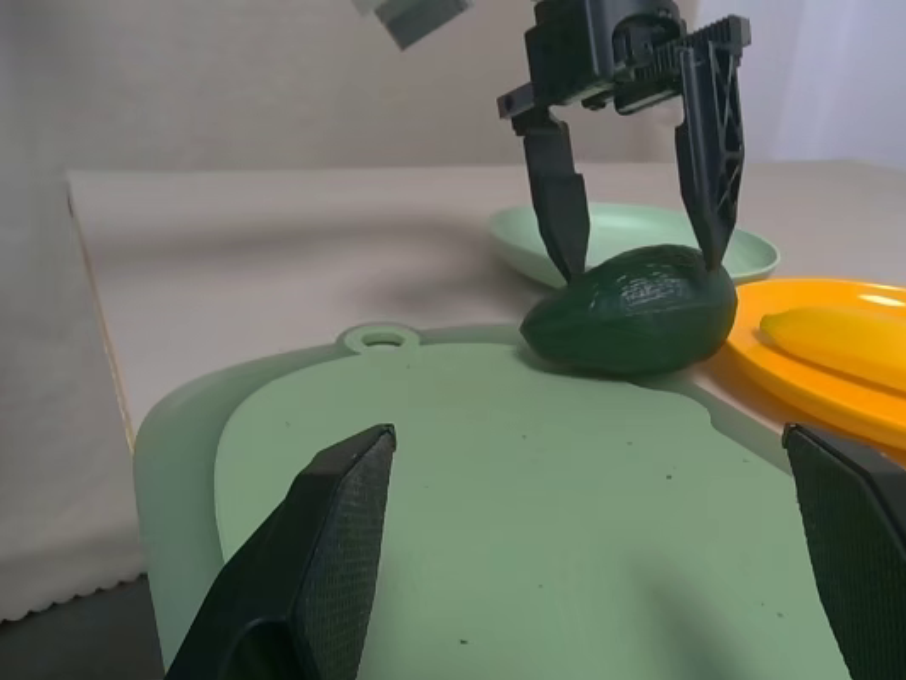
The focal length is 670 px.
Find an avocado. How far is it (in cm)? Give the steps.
Location: (648, 313)
Opposite edges: (523, 336), (735, 294)
Apparent size = sqrt((735 - 523)^2 + (336 - 294)^2) = 216 px
Physical size: about 9.2 cm
Distance from the camera = focal length * physical size / apparent size = 670 * 9.2 / 216 = 28.5 cm
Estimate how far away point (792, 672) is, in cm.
15.5
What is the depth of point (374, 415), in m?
0.240
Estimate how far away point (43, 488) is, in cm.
88.7
